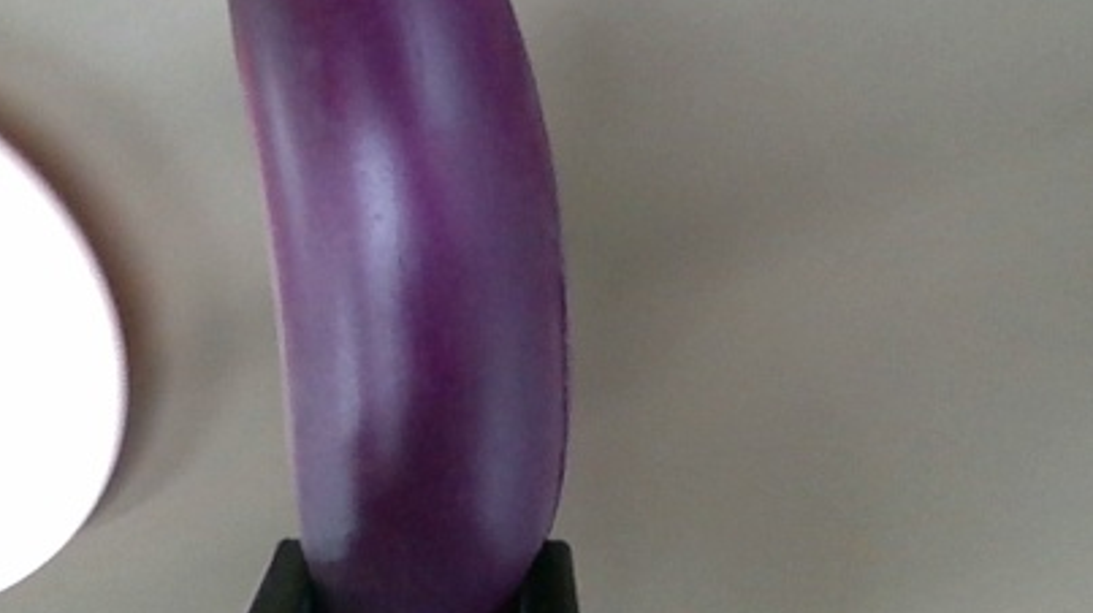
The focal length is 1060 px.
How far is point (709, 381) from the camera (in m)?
0.343
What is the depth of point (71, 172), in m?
0.326
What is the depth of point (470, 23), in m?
0.134
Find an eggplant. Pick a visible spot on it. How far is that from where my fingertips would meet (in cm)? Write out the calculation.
Where the fingertips would meet: pixel (419, 601), depth ≈ 16.4 cm
Eggplant: pixel (389, 90), depth ≈ 12.8 cm
Ahead = object depth - fingertip depth = 12.8 - 16.4 = -3.6 cm
Right of the fingertips ≈ -0.1 cm
Down from the fingertips ≈ -7.6 cm
Distance = sqrt(ahead^2 + right^2 + down^2) = sqrt((-3.6)^2 + (-0.1)^2 + (-7.6)^2) = 8.4 cm
